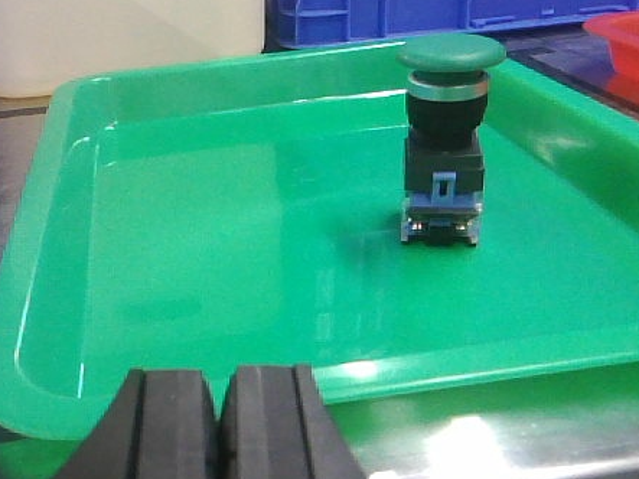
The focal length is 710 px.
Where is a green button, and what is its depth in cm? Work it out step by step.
Position in the image: (443, 51)
Endpoints: (398, 53), (505, 53)
Apparent span = 505 - 398 = 107 px
Actual span ≈ 3.7 cm
Distance = focal length × actual span / apparent span = 710 × 3.7 / 107 = 24.6 cm
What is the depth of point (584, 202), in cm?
30.7
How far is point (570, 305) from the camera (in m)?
0.247
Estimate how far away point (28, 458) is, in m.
0.185
